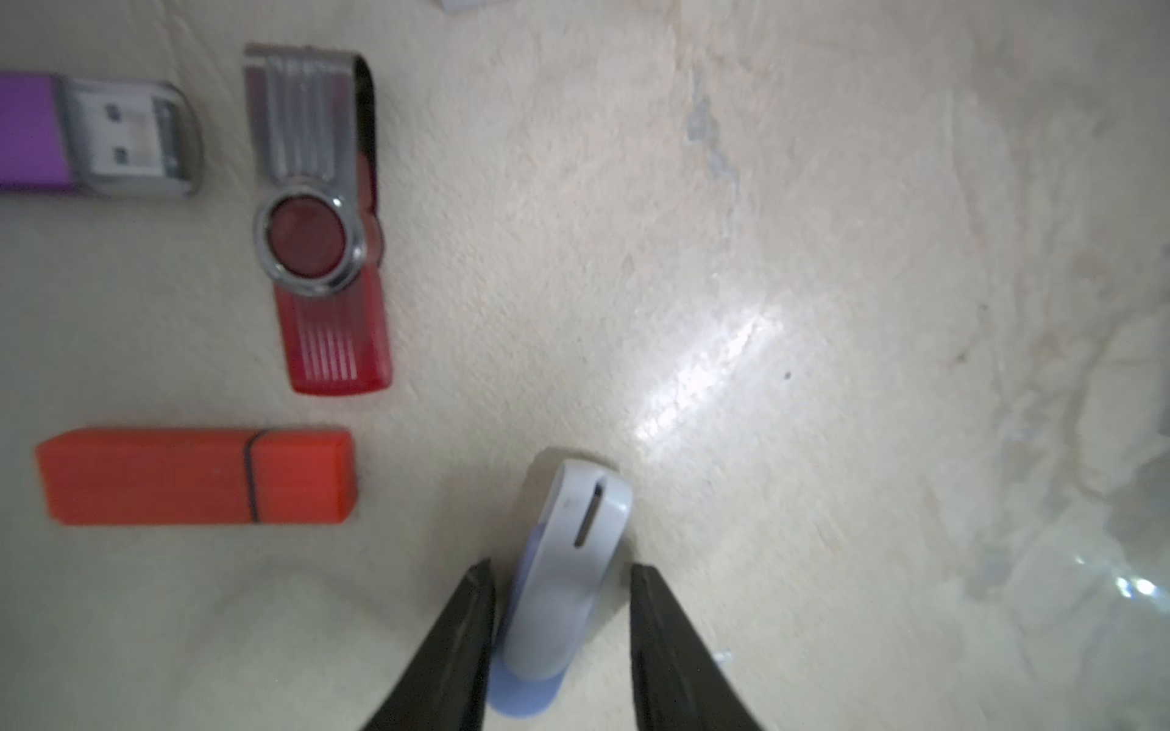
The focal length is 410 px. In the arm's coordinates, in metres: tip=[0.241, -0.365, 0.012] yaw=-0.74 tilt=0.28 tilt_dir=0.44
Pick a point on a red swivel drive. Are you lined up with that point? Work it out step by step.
Red swivel drive: at (322, 253)
Going straight down, the gripper lands at: (569, 587)
Gap right in the image ≈ -0.043 m
Gap up in the image ≈ 0.071 m
Image right, in the arm's axes = (cos(yaw), sin(yaw)) = (cos(-0.74), sin(-0.74)) = (0.738, -0.674)
Image up, in the arm's axes = (-sin(yaw), cos(yaw)) = (0.674, 0.738)
Move = gap right × image right + gap up × image up = -0.043 × (0.738, -0.674) + 0.071 × (0.674, 0.738) = (0.016, 0.081) m
Goal = tip + move = (0.241, -0.365) + (0.016, 0.081) = (0.257, -0.284) m
Distance to move = √(0.016² + 0.081²) = 0.083 m
Lined up (within 0.02 m)? 0.083 ≥ 0.02, so no
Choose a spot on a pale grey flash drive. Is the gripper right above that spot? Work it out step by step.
Pale grey flash drive: at (564, 588)
Going straight down, the gripper lands at: (569, 587)
Gap right in the image ≈ -0.002 m
Gap up in the image ≈ 0.008 m
Image right, in the arm's axes = (cos(yaw), sin(yaw)) = (cos(-0.74), sin(-0.74)) = (0.738, -0.674)
Image up, in the arm's axes = (-sin(yaw), cos(yaw)) = (0.674, 0.738)
Move = gap right × image right + gap up × image up = -0.002 × (0.738, -0.674) + 0.008 × (0.674, 0.738) = (0.004, 0.007) m
Goal = tip + move = (0.241, -0.365) + (0.004, 0.007) = (0.245, -0.358) m
Distance to move = √(0.004² + 0.007²) = 0.008 m
Lined up (within 0.02 m)? 0.008 < 0.02, so yes
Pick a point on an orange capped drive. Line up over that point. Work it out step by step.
Orange capped drive: at (196, 479)
Going straight down, the gripper lands at: (569, 587)
Gap right in the image ≈ -0.069 m
Gap up in the image ≈ 0.033 m
Image right, in the arm's axes = (cos(yaw), sin(yaw)) = (cos(-0.74), sin(-0.74)) = (0.738, -0.674)
Image up, in the arm's axes = (-sin(yaw), cos(yaw)) = (0.674, 0.738)
Move = gap right × image right + gap up × image up = -0.069 × (0.738, -0.674) + 0.033 × (0.674, 0.738) = (-0.029, 0.071) m
Goal = tip + move = (0.241, -0.365) + (-0.029, 0.071) = (0.212, -0.294) m
Distance to move = √((-0.029)² + 0.071²) = 0.077 m
Lined up before the move (within 0.02 m)? 0.077 ≥ 0.02, so no
